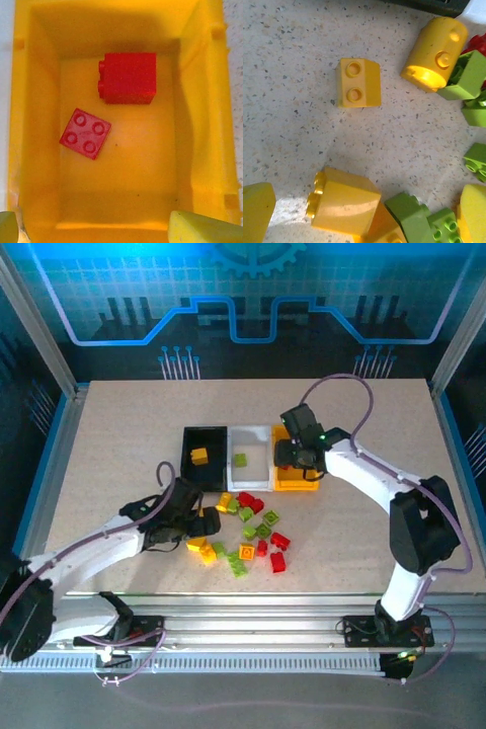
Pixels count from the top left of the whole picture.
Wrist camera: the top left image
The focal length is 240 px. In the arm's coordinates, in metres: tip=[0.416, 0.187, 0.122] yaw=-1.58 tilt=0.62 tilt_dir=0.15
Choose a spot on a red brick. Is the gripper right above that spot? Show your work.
Red brick: pixel (128, 78)
Going straight down, the gripper lands at: (105, 196)
Offset right in the image ≈ 0.021 m
Offset up in the image ≈ 0.088 m
Image right, in the arm's axes = (cos(yaw), sin(yaw)) = (cos(-1.58), sin(-1.58)) = (-0.009, -1.000)
Image up, in the arm's axes = (-sin(yaw), cos(yaw)) = (1.000, -0.009)
Move = offset right * image right + offset up * image up = 0.021 * (-0.009, -1.000) + 0.088 * (1.000, -0.009) = (0.088, -0.022) m
Goal = tip + move = (0.416, 0.187) + (0.088, -0.022) = (0.504, 0.165) m
Length of the move = sqrt(0.088^2 + (-0.022)^2) = 0.091 m
Lined up (within 0.02 m)? 0.091 >= 0.02, so no
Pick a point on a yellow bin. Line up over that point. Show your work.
Yellow bin: pixel (207, 109)
Going straight down, the gripper lands at: (105, 196)
Offset right in the image ≈ 0.062 m
Offset up in the image ≈ 0.054 m
Image right, in the arm's axes = (cos(yaw), sin(yaw)) = (cos(-1.58), sin(-1.58)) = (-0.009, -1.000)
Image up, in the arm's axes = (-sin(yaw), cos(yaw)) = (1.000, -0.009)
Move = offset right * image right + offset up * image up = 0.062 * (-0.009, -1.000) + 0.054 * (1.000, -0.009) = (0.053, -0.062) m
Goal = tip + move = (0.416, 0.187) + (0.053, -0.062) = (0.469, 0.125) m
Length of the move = sqrt(0.053^2 + (-0.062)^2) = 0.082 m
Lined up before moving (within 0.02 m)? 0.082 >= 0.02, so no
